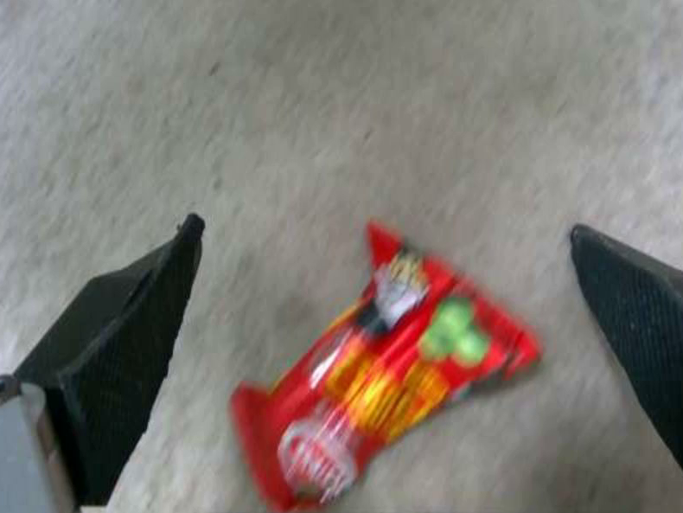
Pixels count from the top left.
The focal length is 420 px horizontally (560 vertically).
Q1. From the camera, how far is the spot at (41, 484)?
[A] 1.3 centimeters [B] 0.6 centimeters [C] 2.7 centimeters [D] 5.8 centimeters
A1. D

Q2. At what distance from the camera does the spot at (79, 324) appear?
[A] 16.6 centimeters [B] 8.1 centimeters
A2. B

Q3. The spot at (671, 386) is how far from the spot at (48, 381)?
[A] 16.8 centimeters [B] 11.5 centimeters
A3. B

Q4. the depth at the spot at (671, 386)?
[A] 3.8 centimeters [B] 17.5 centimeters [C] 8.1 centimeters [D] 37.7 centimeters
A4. C

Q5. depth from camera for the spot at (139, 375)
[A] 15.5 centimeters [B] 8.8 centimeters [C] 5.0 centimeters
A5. B

